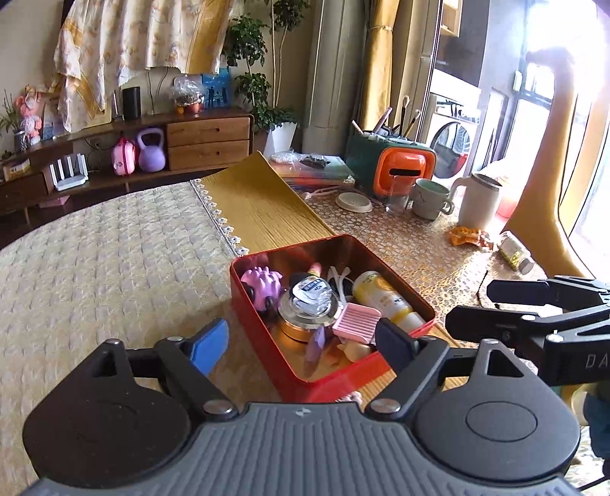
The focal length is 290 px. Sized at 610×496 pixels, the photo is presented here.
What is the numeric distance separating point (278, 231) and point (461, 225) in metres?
0.44

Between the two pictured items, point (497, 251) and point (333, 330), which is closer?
point (333, 330)

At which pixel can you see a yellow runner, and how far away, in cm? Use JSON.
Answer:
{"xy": [263, 210], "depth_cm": 56.7}

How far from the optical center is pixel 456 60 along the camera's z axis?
1.46 metres

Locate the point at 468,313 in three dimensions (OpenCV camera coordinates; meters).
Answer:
(0.089, 0.032, 0.133)

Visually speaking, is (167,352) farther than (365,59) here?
No

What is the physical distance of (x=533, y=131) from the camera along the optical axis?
193.6 cm

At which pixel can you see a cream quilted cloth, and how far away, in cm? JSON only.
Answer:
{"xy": [114, 259], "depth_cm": 39.6}

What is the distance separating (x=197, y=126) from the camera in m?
1.46

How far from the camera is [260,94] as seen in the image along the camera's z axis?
1.62m

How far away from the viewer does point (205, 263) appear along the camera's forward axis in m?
0.42

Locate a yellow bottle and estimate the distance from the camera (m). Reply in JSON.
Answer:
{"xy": [381, 295], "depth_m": 0.325}

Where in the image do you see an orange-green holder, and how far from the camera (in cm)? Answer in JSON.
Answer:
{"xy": [400, 172], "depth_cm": 62.4}

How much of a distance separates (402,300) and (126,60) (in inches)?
73.64

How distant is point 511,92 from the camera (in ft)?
6.16

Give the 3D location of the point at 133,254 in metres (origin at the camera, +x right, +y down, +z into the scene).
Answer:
(-0.278, 0.001, 0.412)

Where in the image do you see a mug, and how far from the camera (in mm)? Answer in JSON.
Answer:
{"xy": [429, 198], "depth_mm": 589}

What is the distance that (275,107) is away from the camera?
167.8cm

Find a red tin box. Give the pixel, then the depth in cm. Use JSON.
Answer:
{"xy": [267, 340], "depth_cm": 25.3}

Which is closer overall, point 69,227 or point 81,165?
point 69,227

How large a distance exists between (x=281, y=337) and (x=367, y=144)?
1.617ft

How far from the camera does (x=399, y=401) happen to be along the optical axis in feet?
0.19

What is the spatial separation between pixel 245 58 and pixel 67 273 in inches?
64.87
